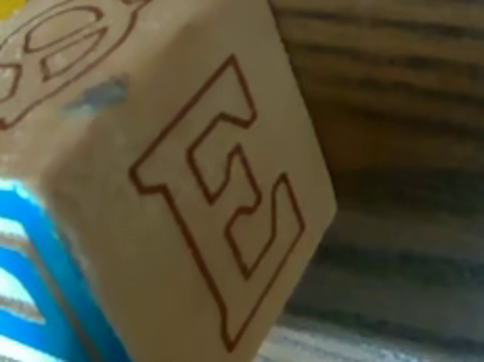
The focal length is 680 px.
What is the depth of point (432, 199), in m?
0.064
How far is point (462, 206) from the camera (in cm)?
6.3
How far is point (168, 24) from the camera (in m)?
0.055
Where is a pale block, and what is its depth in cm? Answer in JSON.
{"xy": [91, 185], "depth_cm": 4.7}
